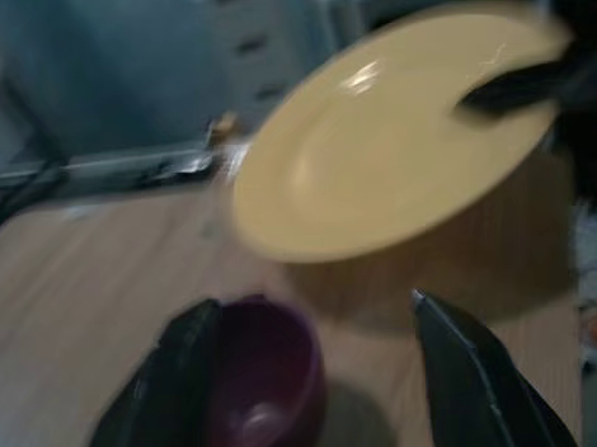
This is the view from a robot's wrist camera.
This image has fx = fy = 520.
<question>I'm trying to figure out how much farther back the spot at [355, 361] is than the spot at [159, 413]. Any idea?
[1] 0.332 m [2] 0.214 m [3] 0.137 m [4] 0.088 m</question>
<answer>2</answer>
<question>Find the distance between the spot at [32, 420] and the camera.
[1] 0.219 m [2] 0.354 m</question>
<answer>2</answer>
<question>Which one is more in the foreground, the spot at [441, 323] or the spot at [512, 149]?
[1] the spot at [512, 149] [2] the spot at [441, 323]</question>
<answer>2</answer>
<question>What's the camera's distance to the spot at [529, 343]?
[1] 0.266 m [2] 0.088 m [3] 0.153 m [4] 0.463 m</question>
<answer>1</answer>
<question>Would you say the spot at [459, 324] sits under 0.057 m away from the camera?
[1] No [2] Yes</question>
<answer>1</answer>
<question>I need the actual distance from the spot at [441, 323] to the spot at [459, 324], not the on-screen one.</question>
<answer>0.004 m.</answer>
